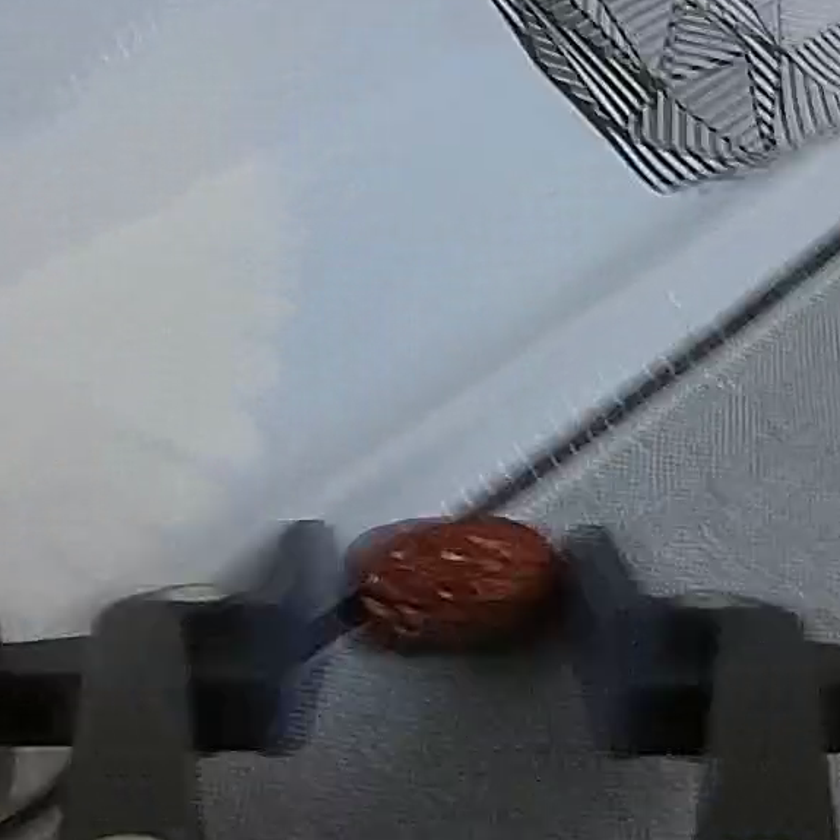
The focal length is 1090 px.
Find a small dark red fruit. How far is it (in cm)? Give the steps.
Location: (452, 585)
Opposite edges: (451, 520), (457, 652)
Size in pixels = √((457 - 451)² + (652 - 520)²) = 132 px
Physical size ≈ 2.0 cm
Distance = focal length · physical size / size in pixels = 1090 · 2.0 / 132 = 16.5 cm
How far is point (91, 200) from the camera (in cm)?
20.5
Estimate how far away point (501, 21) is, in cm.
23.5
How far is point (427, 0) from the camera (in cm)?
23.3
